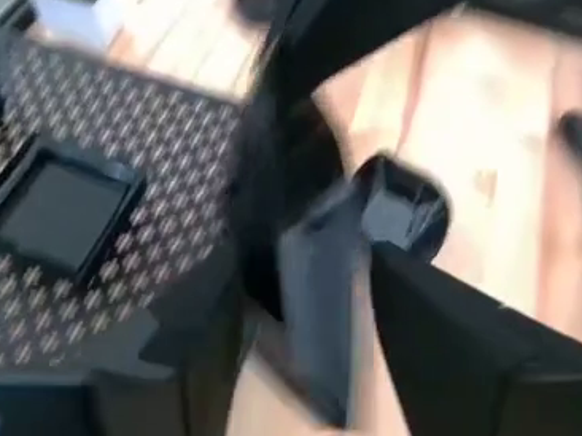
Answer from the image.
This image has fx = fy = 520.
Q1. Should the end effector go left or right so it's aligned with the square plate at (48,215)? Answer in JSON.
A1. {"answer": "left"}

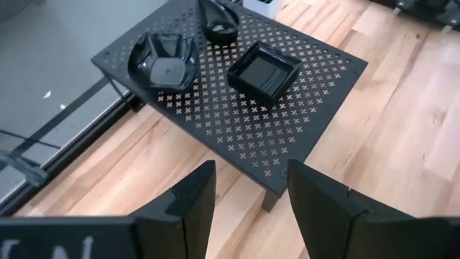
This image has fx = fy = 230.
Q2. Should the end effector go left or right so it's aligned with the square mini plate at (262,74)? Answer in JSON.
A2. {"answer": "right"}

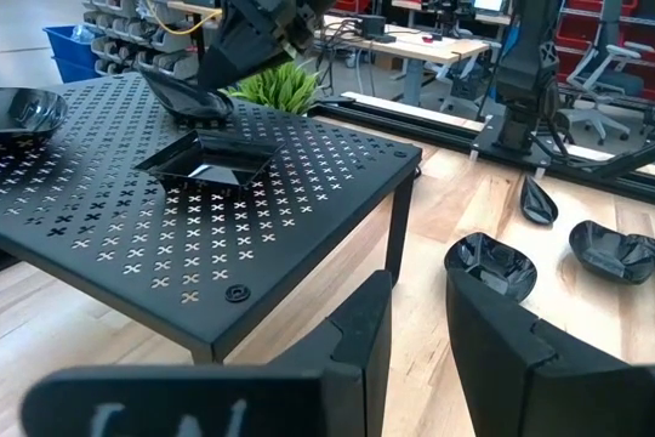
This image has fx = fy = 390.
Q3. Should the end effector go left or right so it's aligned with the square mini plate at (214,158)? Answer in JSON.
A3. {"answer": "left"}

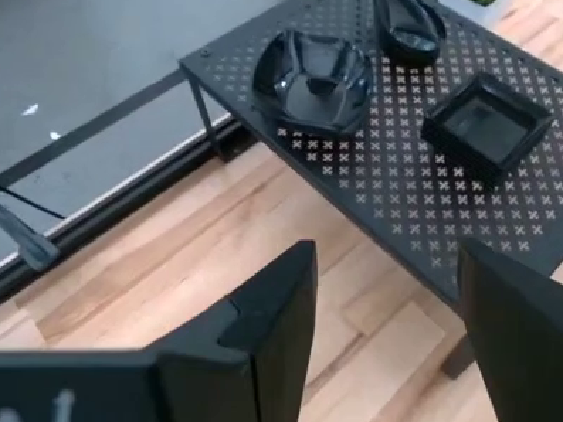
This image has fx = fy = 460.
Q4. Should the end effector go left or right so it's aligned with the black box at (484,128)? Answer in JSON.
A4. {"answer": "right"}

